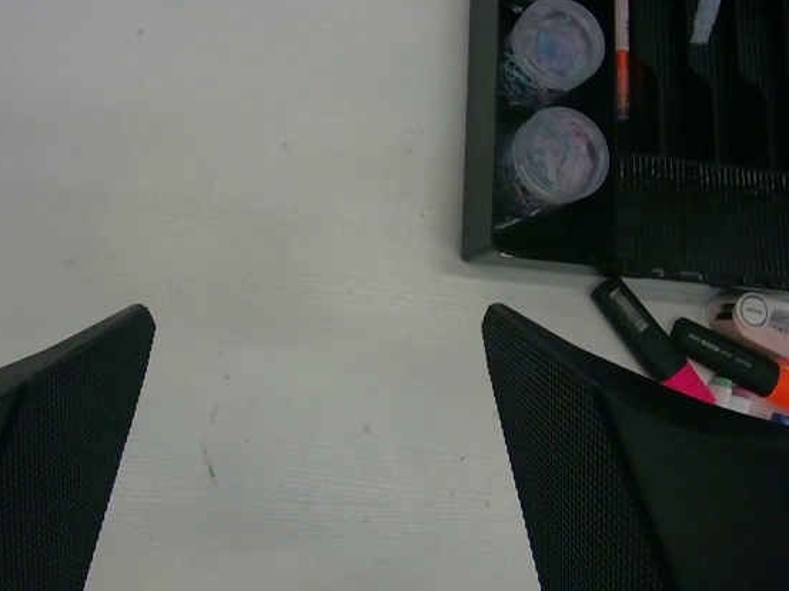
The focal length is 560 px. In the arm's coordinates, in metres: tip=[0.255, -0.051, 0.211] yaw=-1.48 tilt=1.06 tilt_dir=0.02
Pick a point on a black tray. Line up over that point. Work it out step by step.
Black tray: at (689, 206)
Spot straight below the gripper: (280, 362)
Error right in the image ≈ 0.285 m
Error up in the image ≈ 0.110 m
Image right, in the arm's axes = (cos(yaw), sin(yaw)) = (cos(-1.48), sin(-1.48)) = (0.091, -0.996)
Image up, in the arm's axes = (-sin(yaw), cos(yaw)) = (0.996, 0.091)
Move = error right × image right + error up × image up = 0.285 × (0.091, -0.996) + 0.110 × (0.996, 0.091) = (0.135, -0.274) m
Goal = tip + move = (0.255, -0.051) + (0.135, -0.274) = (0.390, -0.325) m
Distance to move = √(0.135² + (-0.274)²) = 0.305 m
Lined up to begin with (within 0.02 m)? 0.305 ≥ 0.02, so no
